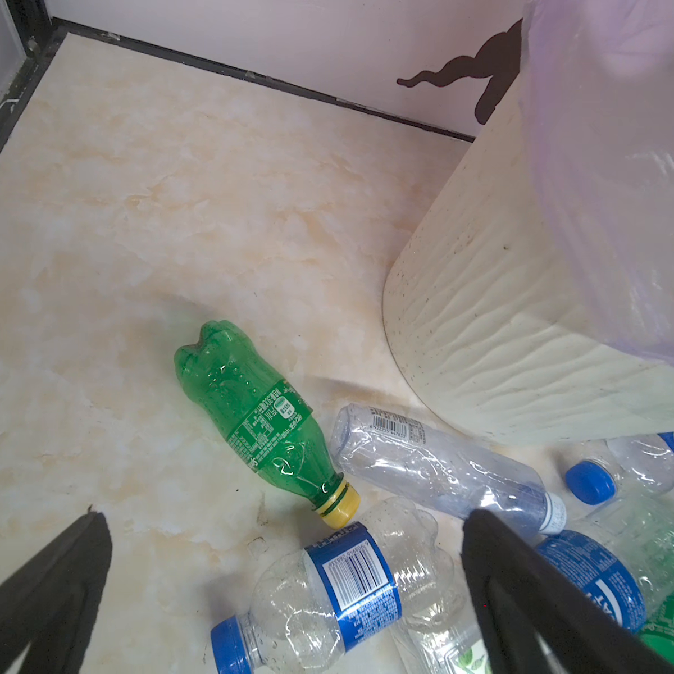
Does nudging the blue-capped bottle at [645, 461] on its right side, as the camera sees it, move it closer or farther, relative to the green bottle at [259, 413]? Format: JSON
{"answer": "closer"}
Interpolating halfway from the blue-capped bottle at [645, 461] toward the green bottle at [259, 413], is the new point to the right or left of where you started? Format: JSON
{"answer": "left"}
